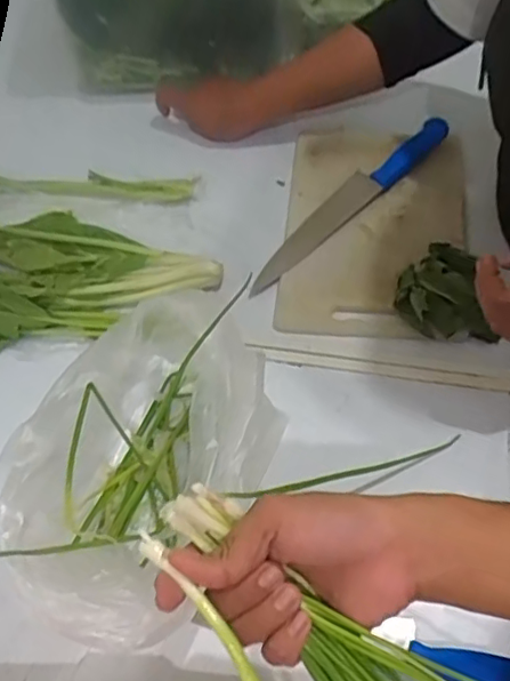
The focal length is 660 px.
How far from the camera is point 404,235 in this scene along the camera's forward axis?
0.764 m

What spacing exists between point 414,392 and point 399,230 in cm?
22.4

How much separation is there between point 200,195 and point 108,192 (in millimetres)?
111

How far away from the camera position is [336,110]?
844 mm

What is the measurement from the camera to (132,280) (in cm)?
71.1

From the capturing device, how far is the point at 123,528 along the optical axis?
0.549m

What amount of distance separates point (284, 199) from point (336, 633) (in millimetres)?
568

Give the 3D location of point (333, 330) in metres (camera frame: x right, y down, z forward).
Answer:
(0.079, -0.009, 0.666)

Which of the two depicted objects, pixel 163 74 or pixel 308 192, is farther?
pixel 163 74

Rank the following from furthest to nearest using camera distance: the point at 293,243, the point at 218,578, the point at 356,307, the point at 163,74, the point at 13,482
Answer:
1. the point at 163,74
2. the point at 293,243
3. the point at 356,307
4. the point at 13,482
5. the point at 218,578

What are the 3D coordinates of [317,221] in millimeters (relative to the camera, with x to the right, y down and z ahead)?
(72, -135, 774)

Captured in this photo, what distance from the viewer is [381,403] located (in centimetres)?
61.9

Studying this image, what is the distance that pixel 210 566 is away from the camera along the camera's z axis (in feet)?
1.058

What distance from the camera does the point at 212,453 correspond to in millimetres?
490

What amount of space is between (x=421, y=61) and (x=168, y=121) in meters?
0.326

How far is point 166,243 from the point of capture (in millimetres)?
768

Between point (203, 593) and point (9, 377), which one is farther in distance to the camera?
point (9, 377)

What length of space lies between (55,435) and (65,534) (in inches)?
2.74

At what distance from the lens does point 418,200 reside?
30.61 inches

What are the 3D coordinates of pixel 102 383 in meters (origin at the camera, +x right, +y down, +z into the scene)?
(-0.129, 0.037, 0.559)

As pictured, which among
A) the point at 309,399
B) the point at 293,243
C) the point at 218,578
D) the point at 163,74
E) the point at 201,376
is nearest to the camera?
the point at 218,578

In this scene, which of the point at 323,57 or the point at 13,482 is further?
the point at 323,57

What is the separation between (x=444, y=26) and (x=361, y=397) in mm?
435
